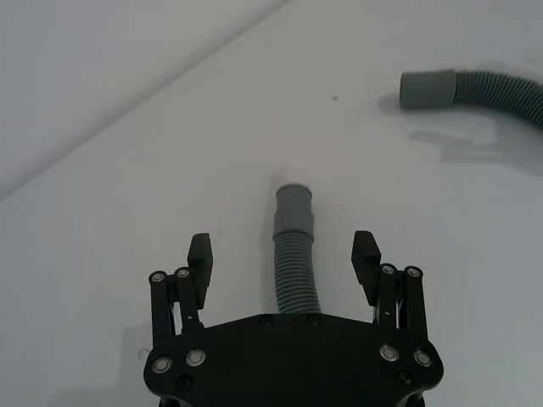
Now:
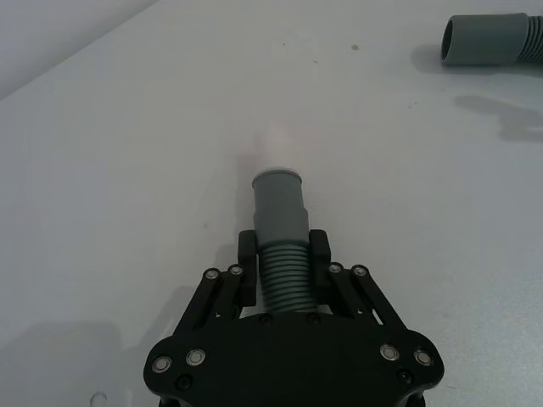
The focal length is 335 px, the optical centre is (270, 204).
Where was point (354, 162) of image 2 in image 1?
[330, 202]
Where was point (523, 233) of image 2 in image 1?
[450, 248]
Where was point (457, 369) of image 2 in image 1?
hidden
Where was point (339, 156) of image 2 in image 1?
[320, 198]
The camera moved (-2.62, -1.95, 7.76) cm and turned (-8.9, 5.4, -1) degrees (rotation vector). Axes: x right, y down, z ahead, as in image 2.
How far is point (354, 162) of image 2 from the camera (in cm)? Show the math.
Match in image 1: (330, 202)
Lens distortion: small
With the camera's turn undone = (330, 202) rotated by (8.9, -5.4, 1) degrees = (299, 151)
Parallax in x = 299 - 354 = -55 px
Pixels from centre = 299 - 270 = 29 px
Depth = (focal length * move right - pixels from centre * move ahead) / parallax = (335 * (-2.62) - 29 * 7.76) / (-55) = (-877.7 - 225.04) / (-55) = -1102.74 / (-55) = 20.0 cm
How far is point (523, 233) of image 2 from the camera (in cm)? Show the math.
Match in image 1: (450, 248)
Lens distortion: small
With the camera's turn undone = (450, 248) rotated by (8.9, -5.4, 1) degrees = (409, 198)
Parallax in x = 409 - 523 = -114 px
Pixels from centre = 409 - 270 = 139 px
Depth = (focal length * move right - pixels from centre * move ahead) / parallax = (335 * (-2.62) - 139 * 7.76) / (-114) = (-877.7 - 1078.64) / (-114) = -1956.34 / (-114) = 17.2 cm
